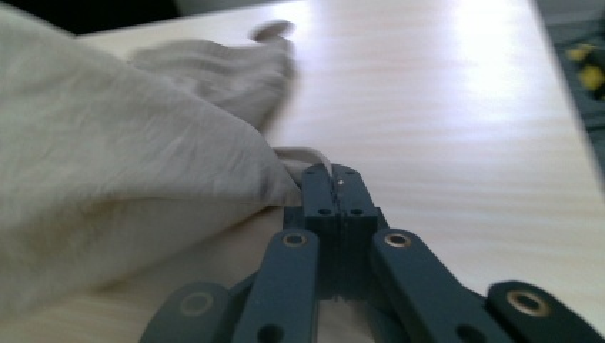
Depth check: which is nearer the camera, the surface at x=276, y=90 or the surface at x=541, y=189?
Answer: the surface at x=541, y=189
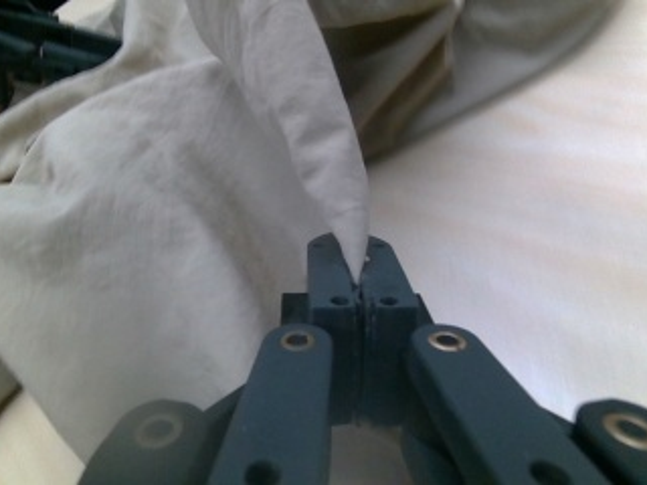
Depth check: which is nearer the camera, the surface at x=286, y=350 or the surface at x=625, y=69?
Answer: the surface at x=286, y=350
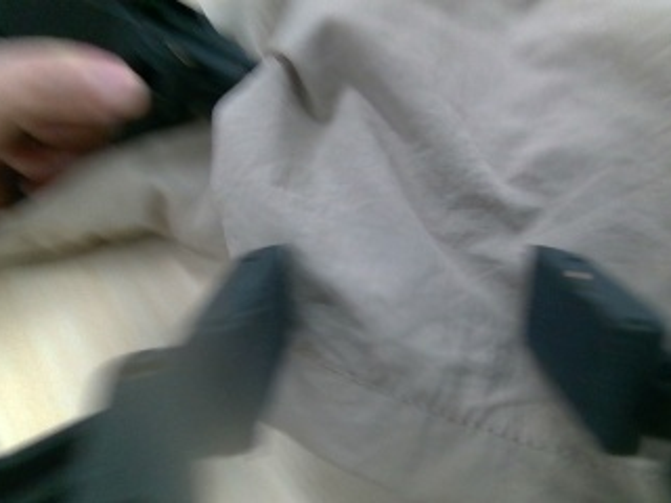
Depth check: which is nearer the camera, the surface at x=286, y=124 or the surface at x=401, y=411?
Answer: the surface at x=401, y=411
